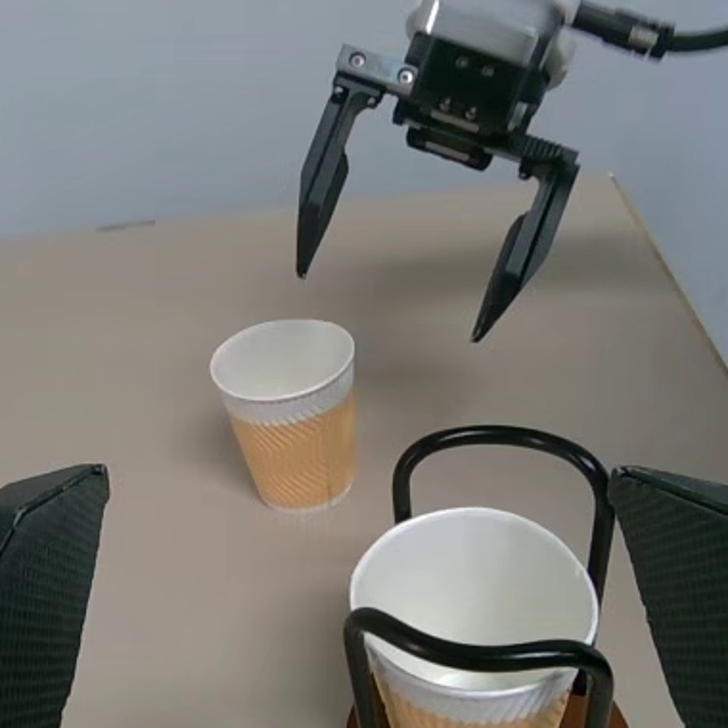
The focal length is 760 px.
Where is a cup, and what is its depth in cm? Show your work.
Pixel: (284, 372)
Edge pixels: (282, 320), (282, 510)
Span in pixels = 510 - 320 = 190 px
Real span ~ 9.7 cm
Distance = focal length * real span / span in pixels = 760 * 9.7 / 190 = 38.8 cm
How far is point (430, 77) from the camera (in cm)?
26.6
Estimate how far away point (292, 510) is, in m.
0.393
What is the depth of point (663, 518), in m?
0.090
